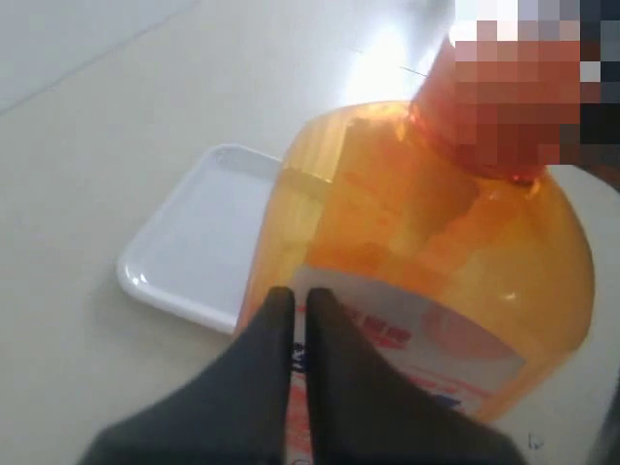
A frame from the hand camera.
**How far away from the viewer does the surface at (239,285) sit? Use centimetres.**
34.0 centimetres.

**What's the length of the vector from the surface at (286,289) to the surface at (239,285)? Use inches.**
About 9.0 inches apart.

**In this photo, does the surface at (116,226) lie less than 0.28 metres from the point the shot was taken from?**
No.

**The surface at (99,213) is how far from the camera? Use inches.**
Roughly 14.1 inches from the viewpoint.

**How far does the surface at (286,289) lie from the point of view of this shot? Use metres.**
The depth is 0.115 metres.

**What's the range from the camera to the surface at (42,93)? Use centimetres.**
Estimated at 44.5 centimetres.

